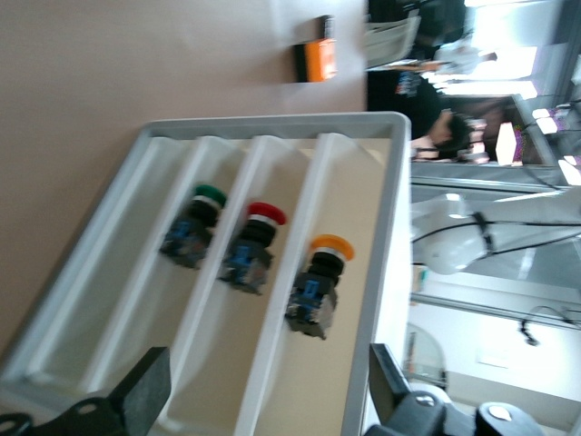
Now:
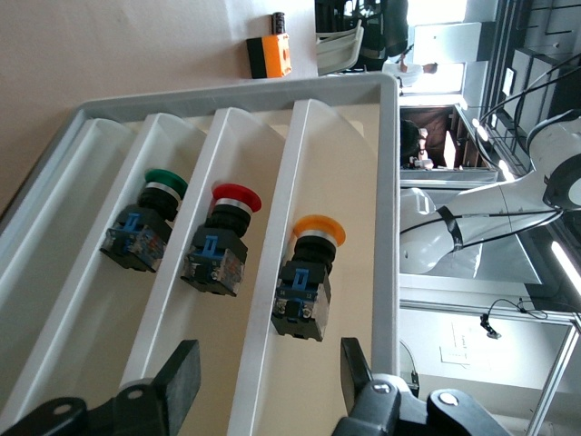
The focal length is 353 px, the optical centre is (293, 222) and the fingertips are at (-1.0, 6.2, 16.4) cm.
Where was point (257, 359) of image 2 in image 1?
[268, 350]
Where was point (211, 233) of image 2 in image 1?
[243, 244]
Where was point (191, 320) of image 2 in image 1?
[224, 311]
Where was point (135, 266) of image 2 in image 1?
[183, 263]
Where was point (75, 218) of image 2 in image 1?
[138, 219]
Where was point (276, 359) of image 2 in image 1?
[288, 350]
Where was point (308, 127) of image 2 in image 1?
[329, 157]
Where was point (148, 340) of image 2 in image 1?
[188, 327]
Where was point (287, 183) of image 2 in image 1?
[305, 209]
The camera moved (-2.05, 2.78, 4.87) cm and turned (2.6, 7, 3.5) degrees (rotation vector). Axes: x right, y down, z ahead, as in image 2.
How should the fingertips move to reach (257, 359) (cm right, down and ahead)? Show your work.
In image 1: (268, 350)
Lens distortion: small
Without the rotation = (268, 350) rotated by (-2.6, -7, -3.5) degrees = (232, 373)
Disparity in x = 232 - 257 = -25 px
Pixels from centre = 232 - 293 = -61 px
Depth = (focal length × move right - pixels from centre × move ahead) / disparity = (353 × (-2.05) - (-61) × 4.87) / (-25) = (-723.65 - (-297.07)) / (-25) = -426.58 / (-25) = 17.1 cm
Right of the camera = (x - centre x) × depth / focal length = (257 - 293) × 17.1 / 353 = -1.7 cm
Down from the camera = (y - centre y) × depth / focal length = (359 - 222) × 17.1 / 353 = 6.6 cm
Offset = (right, down, depth) - fingertips = (-1.7, 6.6, 17.1) - (-1.0, 6.2, 16.4) = (-0.7, 0.4, 0.7) cm
Between the fingers? maybe
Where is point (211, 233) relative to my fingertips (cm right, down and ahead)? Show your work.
In image 1: (243, 244)
Lens distortion: small
Without the rotation = (243, 244) rotated by (-2.6, -7, -3.5) degrees = (200, 265)
Disparity in y = 265 - 233 = 32 px
Pixels from centre = 265 - 222 = 43 px
Depth = (focal length × move down - pixels from centre × move ahead) / disparity = (353 × 2.78 - 43 × 4.87) / 32 = (981.34 - 209.41) / 32 = 771.93 / 32 = 24.1 cm
Right of the camera = (x - centre x) × depth / focal length = (211 - 293) × 24.1 / 353 = -5.6 cm
Down from the camera = (y - centre y) × depth / focal length = (233 - 222) × 24.1 / 353 = 0.8 cm
Offset = (right, down, depth) - fingertips = (-5.6, 0.8, 24.1) - (-1.0, 6.2, 16.4) = (-4.6, -5.4, 7.7) cm
Between the fingers? no
